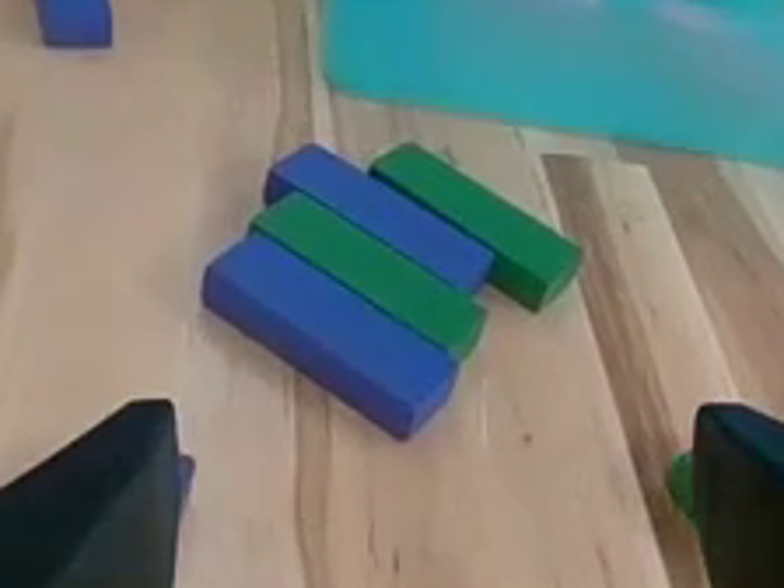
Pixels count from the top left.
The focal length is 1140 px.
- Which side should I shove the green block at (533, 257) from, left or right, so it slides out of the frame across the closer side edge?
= left
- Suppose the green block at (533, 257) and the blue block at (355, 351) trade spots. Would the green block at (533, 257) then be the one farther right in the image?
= no
